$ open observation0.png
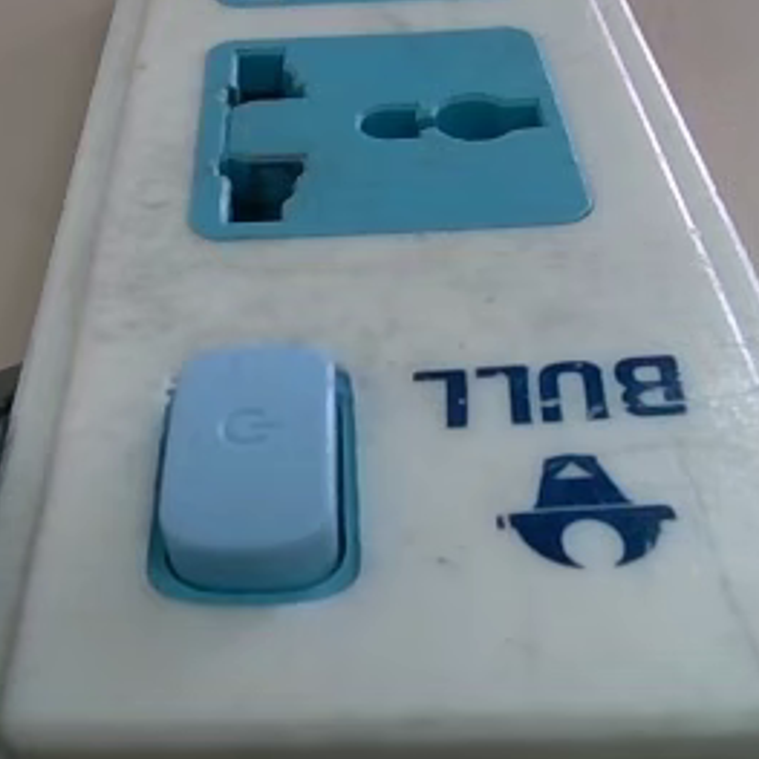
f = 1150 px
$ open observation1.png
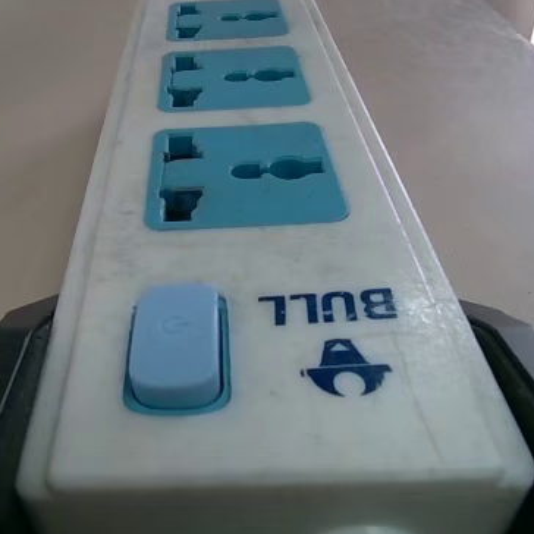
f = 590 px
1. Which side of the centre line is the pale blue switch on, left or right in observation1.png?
left
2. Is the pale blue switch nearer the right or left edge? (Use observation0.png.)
left
